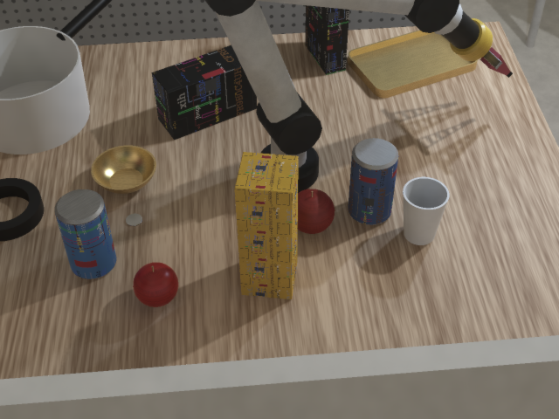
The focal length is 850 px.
estimated depth of the box located at (x=202, y=92): 1.37 meters
the cup located at (x=420, y=218) → the can located at (x=372, y=181) length: 0.09 meters
the tray located at (x=407, y=63) z distance from camera: 1.54 meters
the can located at (x=372, y=181) observed depth: 1.20 meters
measured depth of the cup located at (x=420, y=218): 1.19 meters
distance camera to the spot at pixel (x=282, y=127): 1.22 meters
